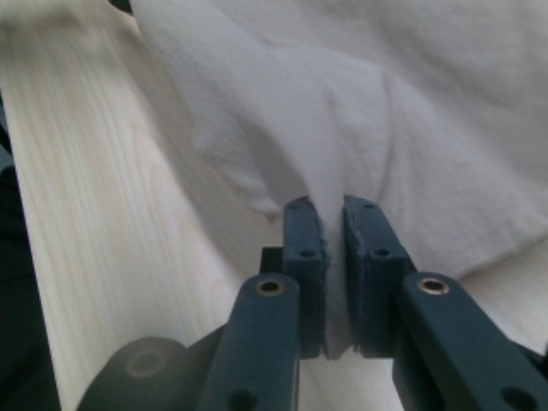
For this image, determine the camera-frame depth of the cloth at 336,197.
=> 11.2 cm
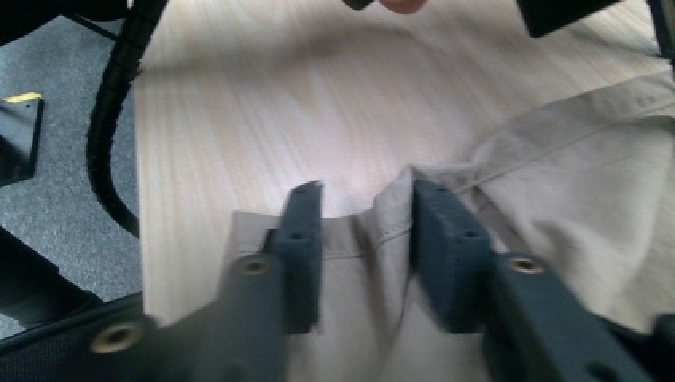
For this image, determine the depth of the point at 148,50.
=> 16.9 cm
